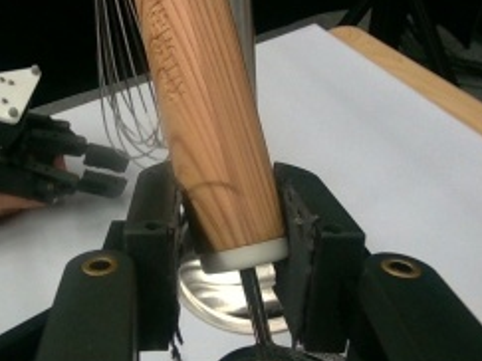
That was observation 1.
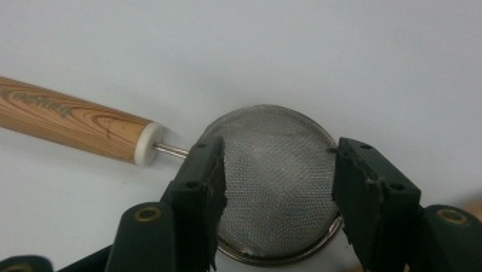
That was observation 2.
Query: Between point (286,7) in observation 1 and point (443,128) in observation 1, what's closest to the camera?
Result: point (443,128) in observation 1
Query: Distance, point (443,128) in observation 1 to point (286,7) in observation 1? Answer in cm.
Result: 124.6 centimeters
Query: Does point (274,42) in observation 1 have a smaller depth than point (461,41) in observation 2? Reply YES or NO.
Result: NO
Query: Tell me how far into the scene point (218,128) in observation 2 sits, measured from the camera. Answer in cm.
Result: 13.2 centimeters
